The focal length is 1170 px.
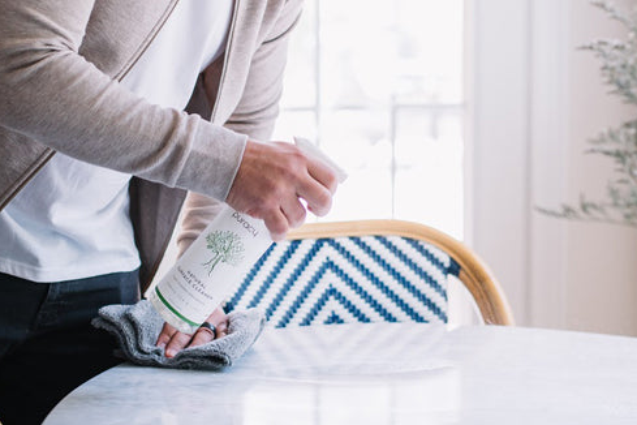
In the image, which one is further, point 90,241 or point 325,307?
point 325,307

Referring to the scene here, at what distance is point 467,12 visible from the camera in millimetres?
2555

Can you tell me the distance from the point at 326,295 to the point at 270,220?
669mm

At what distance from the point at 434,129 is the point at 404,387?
140cm

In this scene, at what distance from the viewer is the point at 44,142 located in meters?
1.21

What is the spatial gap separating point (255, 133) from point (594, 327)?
4.20 feet

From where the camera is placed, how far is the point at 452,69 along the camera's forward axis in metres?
2.58

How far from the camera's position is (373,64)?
2.54m

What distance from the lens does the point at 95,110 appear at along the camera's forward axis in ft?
3.84

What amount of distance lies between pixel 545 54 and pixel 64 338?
1461 mm

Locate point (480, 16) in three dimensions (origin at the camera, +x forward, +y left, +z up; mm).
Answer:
(2536, -348, 423)

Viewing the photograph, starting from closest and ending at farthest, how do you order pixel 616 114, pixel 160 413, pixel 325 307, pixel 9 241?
pixel 160 413, pixel 9 241, pixel 325 307, pixel 616 114

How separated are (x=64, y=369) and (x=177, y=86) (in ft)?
1.25

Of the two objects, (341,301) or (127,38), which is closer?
(127,38)

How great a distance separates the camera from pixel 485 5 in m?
2.54

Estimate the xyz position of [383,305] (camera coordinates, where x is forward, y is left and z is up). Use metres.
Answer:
(1.89, -0.10, -0.15)

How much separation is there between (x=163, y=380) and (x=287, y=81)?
132 centimetres

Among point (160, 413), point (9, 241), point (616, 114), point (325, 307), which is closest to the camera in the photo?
point (160, 413)

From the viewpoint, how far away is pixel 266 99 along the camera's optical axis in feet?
5.42

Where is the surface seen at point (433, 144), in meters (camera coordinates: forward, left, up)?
(2.59, -0.25, 0.15)

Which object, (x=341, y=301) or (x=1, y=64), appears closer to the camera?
(x=1, y=64)

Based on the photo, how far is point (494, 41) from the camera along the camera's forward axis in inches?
100

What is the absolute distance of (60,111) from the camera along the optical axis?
1164 millimetres
